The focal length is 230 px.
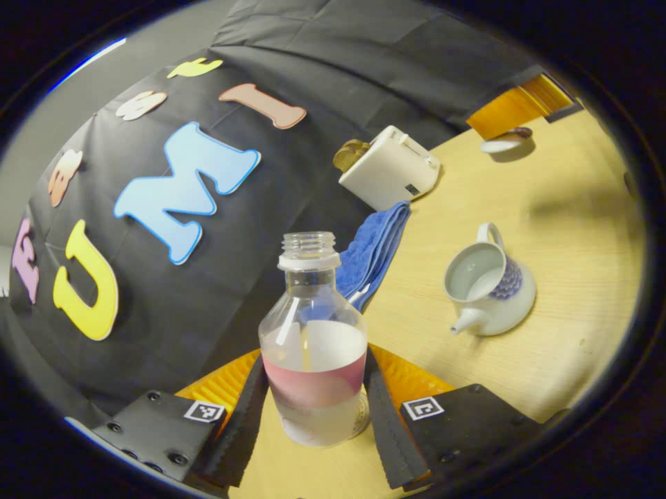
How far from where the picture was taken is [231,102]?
55.0 centimetres

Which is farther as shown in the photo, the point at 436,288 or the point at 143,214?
the point at 143,214

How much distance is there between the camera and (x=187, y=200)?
1.543 feet

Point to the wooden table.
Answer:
[558,360]

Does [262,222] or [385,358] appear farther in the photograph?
[262,222]

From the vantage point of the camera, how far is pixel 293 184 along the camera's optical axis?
0.587 m

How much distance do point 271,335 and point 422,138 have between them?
3.226ft

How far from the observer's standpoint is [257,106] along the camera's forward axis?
0.571m

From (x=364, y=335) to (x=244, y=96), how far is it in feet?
2.844

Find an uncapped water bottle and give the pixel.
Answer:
(314, 347)

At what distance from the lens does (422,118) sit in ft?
2.271

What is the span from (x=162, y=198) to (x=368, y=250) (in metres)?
0.551

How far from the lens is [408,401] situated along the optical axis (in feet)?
0.223

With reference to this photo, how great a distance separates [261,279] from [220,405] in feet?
1.611

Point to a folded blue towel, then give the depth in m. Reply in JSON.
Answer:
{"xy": [374, 254], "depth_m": 0.473}

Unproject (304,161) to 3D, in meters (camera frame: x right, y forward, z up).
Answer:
(-0.078, 0.612, 0.301)

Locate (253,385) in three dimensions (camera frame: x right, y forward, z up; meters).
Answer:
(-0.038, 0.087, -0.079)

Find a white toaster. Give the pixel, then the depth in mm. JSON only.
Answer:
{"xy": [390, 168], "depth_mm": 467}

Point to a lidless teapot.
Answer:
[488, 283]

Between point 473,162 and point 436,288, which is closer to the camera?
point 436,288

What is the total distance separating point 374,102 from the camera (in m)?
0.729

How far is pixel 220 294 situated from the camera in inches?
19.60
